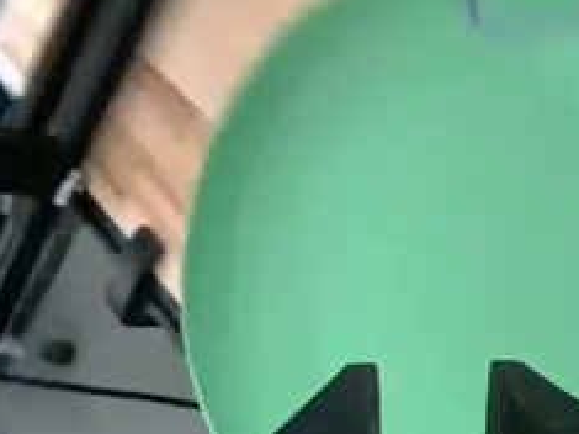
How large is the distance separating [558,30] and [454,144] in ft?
0.222

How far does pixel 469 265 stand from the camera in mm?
343

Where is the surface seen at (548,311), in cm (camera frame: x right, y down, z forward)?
(10.6, 3.9, 31.6)

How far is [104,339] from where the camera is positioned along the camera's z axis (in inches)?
59.86

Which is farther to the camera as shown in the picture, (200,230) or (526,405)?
(200,230)

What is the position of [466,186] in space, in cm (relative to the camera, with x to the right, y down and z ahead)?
(7.8, -1.3, 34.6)

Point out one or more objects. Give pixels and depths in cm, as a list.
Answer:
- plate (466,240): 34.5 cm

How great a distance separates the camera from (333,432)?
3.05 inches

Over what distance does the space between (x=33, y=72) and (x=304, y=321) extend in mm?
298

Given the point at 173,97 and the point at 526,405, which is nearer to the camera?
the point at 526,405

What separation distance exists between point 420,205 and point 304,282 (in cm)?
7.0

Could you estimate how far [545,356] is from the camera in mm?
314

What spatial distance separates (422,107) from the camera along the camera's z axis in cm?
36.2

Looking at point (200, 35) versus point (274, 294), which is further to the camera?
point (200, 35)

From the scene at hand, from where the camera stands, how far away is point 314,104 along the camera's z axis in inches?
15.17

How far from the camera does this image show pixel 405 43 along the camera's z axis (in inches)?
13.99

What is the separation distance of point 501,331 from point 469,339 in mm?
15

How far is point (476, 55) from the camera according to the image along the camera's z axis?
338mm
